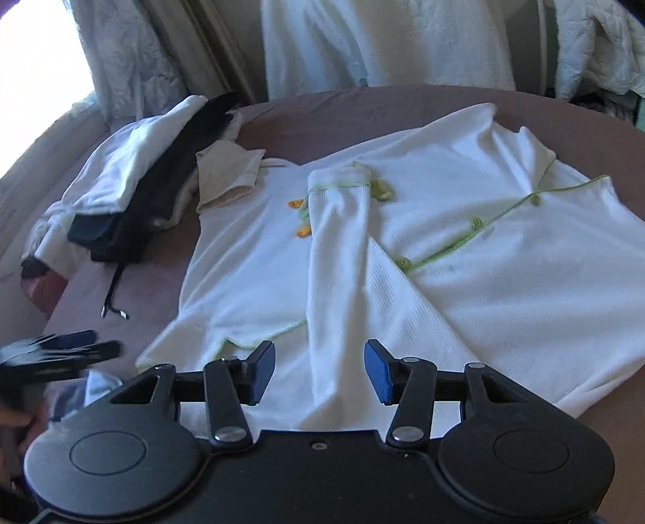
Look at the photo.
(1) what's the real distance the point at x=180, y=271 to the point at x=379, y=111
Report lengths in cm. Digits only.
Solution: 50.2
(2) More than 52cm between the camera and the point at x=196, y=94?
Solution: yes
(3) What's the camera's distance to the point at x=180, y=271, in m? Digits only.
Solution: 0.459
